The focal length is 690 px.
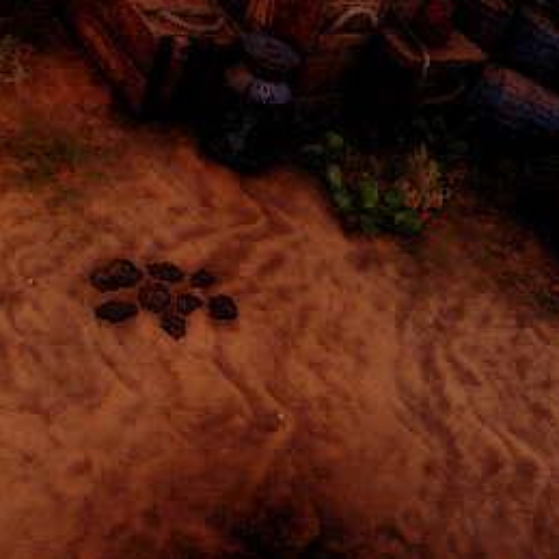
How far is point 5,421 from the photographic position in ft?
9.44

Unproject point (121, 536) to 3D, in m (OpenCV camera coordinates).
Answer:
(-0.54, 0.94, 2.68)

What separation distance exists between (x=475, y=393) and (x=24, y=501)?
7.38 feet

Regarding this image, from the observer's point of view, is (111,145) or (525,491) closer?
(525,491)

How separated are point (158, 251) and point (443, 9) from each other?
267 cm

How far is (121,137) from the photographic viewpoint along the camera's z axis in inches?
172

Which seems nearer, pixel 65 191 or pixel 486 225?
pixel 65 191

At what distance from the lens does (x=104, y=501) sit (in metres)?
2.77

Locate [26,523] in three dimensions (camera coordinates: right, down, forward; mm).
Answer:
(-848, 855, 2641)

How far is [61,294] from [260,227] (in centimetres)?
122

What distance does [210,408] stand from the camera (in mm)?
3179

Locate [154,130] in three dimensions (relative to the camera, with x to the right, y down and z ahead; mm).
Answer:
(-729, -924, 4516)

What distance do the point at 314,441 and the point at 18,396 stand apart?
122 centimetres

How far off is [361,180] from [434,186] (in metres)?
0.60

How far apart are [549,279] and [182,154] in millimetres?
2668

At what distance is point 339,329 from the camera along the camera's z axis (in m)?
3.79

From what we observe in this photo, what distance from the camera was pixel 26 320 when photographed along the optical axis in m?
3.23

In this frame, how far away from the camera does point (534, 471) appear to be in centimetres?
346

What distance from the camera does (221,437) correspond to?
3.10 m

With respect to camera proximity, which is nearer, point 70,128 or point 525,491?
point 525,491

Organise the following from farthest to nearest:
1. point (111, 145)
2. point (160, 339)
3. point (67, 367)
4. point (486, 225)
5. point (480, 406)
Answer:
point (486, 225)
point (111, 145)
point (480, 406)
point (160, 339)
point (67, 367)

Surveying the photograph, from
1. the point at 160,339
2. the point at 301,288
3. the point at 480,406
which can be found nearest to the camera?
the point at 160,339

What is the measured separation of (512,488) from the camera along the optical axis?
11.0 ft
